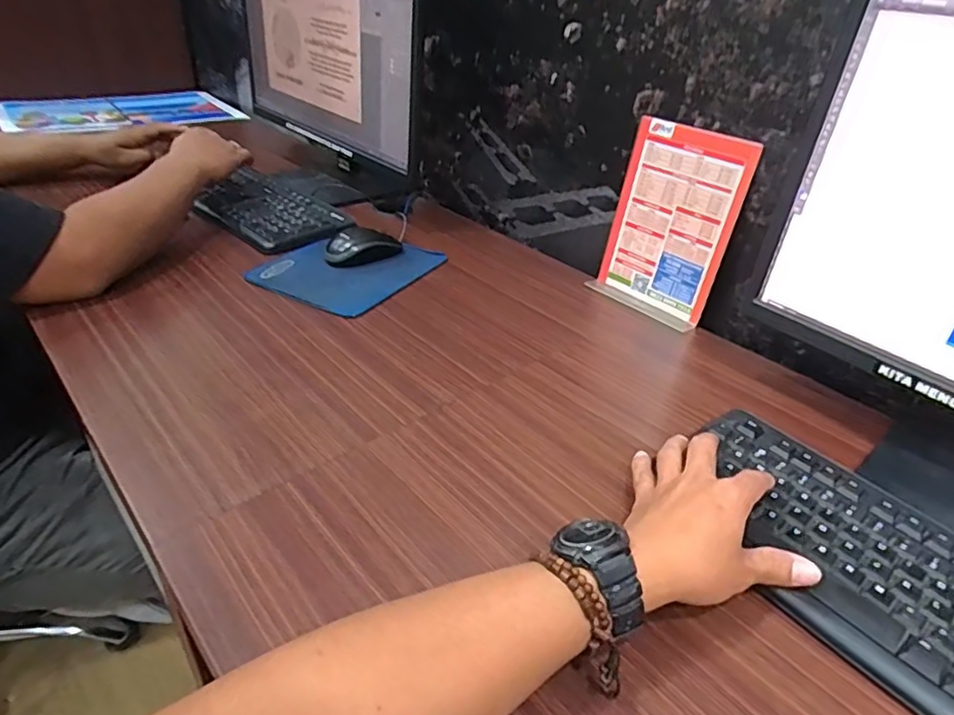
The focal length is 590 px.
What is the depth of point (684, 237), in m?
0.684
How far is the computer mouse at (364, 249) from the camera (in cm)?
79.7
